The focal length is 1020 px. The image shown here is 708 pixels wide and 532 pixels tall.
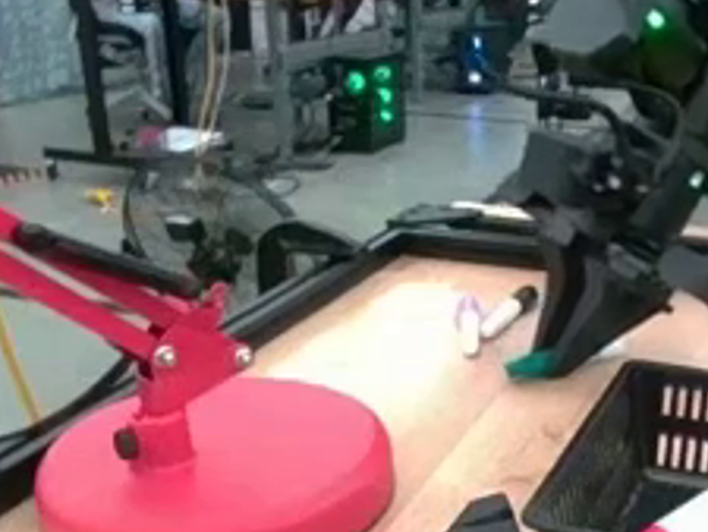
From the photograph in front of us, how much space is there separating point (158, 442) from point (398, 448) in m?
0.119

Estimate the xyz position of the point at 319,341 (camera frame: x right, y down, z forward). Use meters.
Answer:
(-0.019, 0.048, 0.659)

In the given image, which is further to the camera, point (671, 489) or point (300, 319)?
point (300, 319)

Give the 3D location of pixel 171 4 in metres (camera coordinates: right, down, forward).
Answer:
(-0.571, -0.862, 3.730)

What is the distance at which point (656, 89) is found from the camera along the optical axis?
52.4cm

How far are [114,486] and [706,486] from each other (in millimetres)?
256

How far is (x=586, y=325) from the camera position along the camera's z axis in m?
0.567

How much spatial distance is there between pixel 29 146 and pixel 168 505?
3792 millimetres

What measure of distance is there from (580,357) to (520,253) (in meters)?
0.222

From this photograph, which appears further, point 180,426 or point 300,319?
point 300,319

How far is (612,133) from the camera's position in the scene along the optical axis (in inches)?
20.60

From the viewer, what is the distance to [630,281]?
54.1 centimetres

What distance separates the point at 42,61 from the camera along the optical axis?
417.2 cm

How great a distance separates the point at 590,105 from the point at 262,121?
3399mm

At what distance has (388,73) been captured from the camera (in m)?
3.999

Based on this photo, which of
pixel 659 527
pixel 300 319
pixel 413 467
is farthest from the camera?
pixel 300 319

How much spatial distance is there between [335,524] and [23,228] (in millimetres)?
160

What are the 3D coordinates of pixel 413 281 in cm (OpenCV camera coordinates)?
(4.6, 1.2, 76.6)

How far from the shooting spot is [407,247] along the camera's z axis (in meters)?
0.822

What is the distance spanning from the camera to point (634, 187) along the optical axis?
532 millimetres

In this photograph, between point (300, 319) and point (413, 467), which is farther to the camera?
point (300, 319)

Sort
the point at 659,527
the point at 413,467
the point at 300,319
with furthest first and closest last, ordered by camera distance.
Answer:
the point at 300,319, the point at 413,467, the point at 659,527

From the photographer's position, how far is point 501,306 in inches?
26.97
